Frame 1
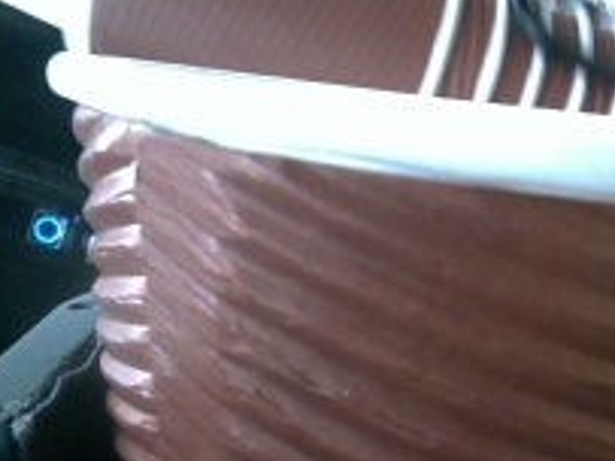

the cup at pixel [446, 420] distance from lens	53 millimetres
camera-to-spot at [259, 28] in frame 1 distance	197 millimetres
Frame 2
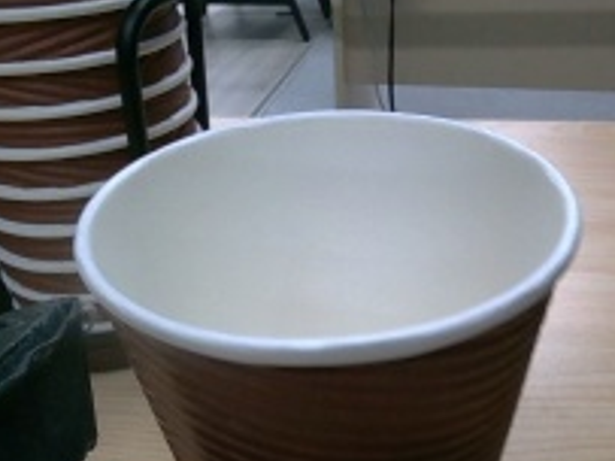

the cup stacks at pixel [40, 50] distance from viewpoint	204 millimetres
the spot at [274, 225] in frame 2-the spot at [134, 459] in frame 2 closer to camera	the spot at [274, 225] in frame 2
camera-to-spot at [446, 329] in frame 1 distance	52 millimetres
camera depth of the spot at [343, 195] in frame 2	159 millimetres
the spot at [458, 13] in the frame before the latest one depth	197 millimetres
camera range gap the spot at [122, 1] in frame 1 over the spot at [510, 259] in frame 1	148 millimetres
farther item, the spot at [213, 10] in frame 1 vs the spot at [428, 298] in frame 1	the spot at [213, 10] in frame 1
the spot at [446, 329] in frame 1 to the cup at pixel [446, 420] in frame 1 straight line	8 millimetres
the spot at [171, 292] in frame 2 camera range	141 millimetres
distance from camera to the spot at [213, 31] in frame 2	3669 millimetres
